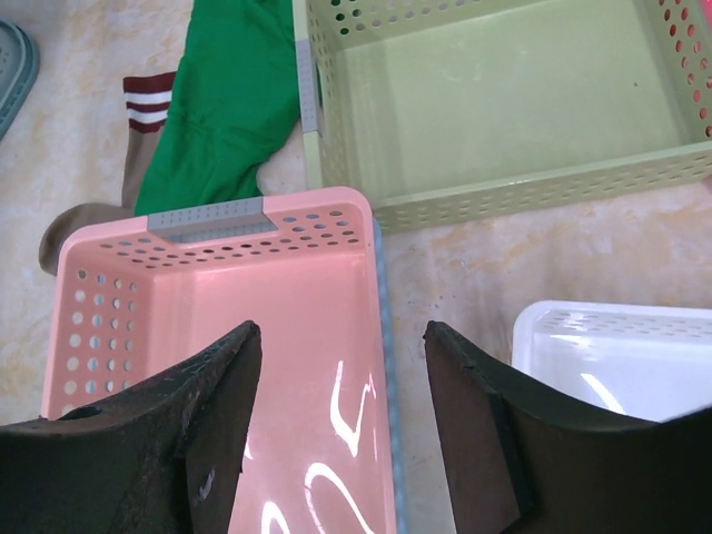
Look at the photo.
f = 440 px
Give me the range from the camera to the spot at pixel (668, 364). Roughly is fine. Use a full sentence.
In this image, the depth of the spot at pixel (668, 364) is roughly 29 cm.

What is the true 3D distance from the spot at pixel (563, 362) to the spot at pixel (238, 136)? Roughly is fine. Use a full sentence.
From the spot at pixel (563, 362) to the spot at pixel (238, 136) it is 32 cm.

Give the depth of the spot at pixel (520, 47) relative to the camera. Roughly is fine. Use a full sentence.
From the viewpoint of this photo, the spot at pixel (520, 47) is 37 cm away.

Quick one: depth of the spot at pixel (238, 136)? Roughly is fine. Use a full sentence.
Looking through the camera, the spot at pixel (238, 136) is about 38 cm away.

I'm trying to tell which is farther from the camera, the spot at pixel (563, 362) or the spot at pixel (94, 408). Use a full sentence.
Between the spot at pixel (94, 408) and the spot at pixel (563, 362), the one that lies farther from the camera is the spot at pixel (563, 362).

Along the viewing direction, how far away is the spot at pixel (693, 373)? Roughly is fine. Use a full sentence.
The z-distance from the camera to the spot at pixel (693, 373) is 28 cm.

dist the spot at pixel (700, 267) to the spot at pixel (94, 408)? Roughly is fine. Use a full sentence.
The straight-line distance between the spot at pixel (700, 267) and the spot at pixel (94, 408) is 37 cm.

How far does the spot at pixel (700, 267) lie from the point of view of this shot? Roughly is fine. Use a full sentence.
Looking through the camera, the spot at pixel (700, 267) is about 31 cm away.

